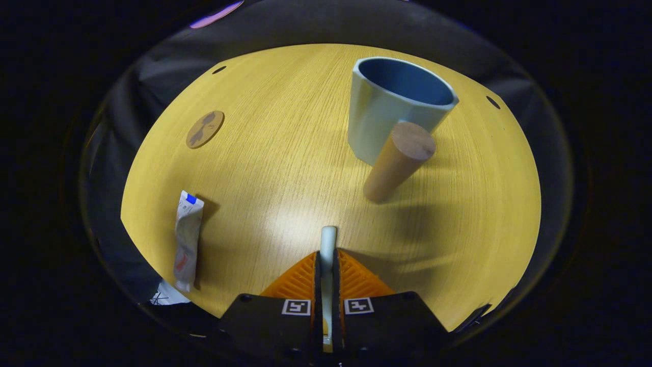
[request] What distance separates pixel (x=329, y=177) from the camera?
[reply] 16.6 centimeters
[request] What's the range from the camera to pixel (x=289, y=218)?
[reply] 15.6 centimeters
[request] farther from camera: pixel (x=403, y=76) or pixel (x=419, y=227)?
[reply] Pixel (x=419, y=227)
[request] How far off is pixel (x=377, y=267) from whoever took this picture?
[reply] 13.6 centimeters
[request] Estimate the distance between the camera and pixel (x=262, y=215).
[reply] 15.9 centimeters
[request] Report the depth value at pixel (x=278, y=208).
[reply] 16.0 centimeters
